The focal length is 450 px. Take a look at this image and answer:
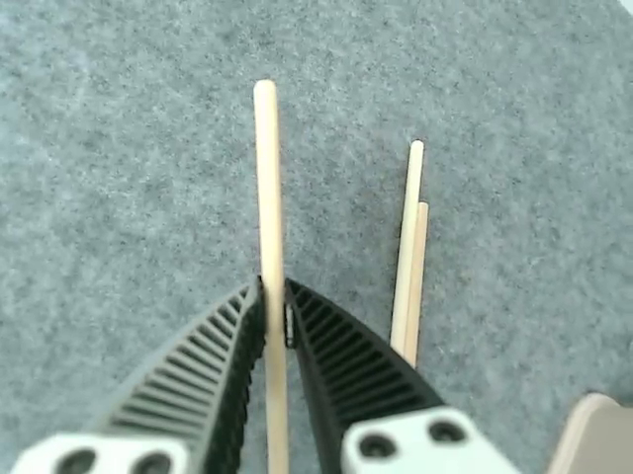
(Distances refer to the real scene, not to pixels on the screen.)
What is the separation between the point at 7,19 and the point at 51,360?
0.386ft

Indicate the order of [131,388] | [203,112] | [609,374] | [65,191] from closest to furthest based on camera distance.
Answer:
[131,388]
[65,191]
[203,112]
[609,374]

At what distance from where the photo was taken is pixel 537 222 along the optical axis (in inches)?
8.37

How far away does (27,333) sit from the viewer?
13.8 centimetres

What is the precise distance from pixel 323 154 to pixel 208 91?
51mm

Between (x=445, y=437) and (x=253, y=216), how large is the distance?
0.110 meters

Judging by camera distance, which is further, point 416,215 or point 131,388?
point 416,215

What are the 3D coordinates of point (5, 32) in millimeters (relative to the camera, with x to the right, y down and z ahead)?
(-106, -71, 152)

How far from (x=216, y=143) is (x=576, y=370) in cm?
18.8

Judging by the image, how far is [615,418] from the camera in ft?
0.612

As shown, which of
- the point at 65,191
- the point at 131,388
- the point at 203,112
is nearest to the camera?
the point at 131,388

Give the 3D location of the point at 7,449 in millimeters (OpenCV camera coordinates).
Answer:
(-91, 63, 131)

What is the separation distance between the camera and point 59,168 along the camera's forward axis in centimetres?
14.9

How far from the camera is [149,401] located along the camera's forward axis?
0.085 meters

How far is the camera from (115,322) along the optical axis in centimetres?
14.6

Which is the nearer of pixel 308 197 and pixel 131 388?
pixel 131 388

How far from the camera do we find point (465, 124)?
8.23 inches

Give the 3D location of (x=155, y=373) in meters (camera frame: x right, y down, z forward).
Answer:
(-0.032, 0.028, 0.091)

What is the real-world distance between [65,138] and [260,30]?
0.284 feet

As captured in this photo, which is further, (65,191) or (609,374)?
(609,374)

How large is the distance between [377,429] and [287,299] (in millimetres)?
53

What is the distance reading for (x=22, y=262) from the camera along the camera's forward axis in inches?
5.54

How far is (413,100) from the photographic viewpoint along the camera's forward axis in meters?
0.202
